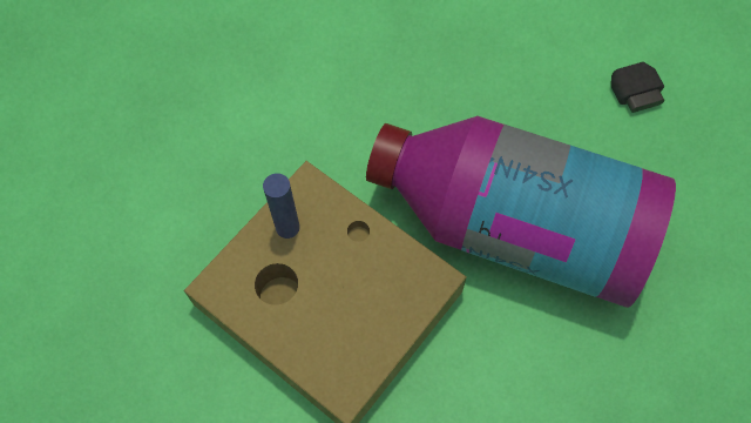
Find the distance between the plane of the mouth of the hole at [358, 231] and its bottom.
0.008 metres
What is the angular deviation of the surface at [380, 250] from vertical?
90°
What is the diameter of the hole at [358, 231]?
0.011 metres
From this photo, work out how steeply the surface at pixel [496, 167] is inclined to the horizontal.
8°
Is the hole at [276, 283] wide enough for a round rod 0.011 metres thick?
yes
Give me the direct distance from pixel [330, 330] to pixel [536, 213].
0.107 metres
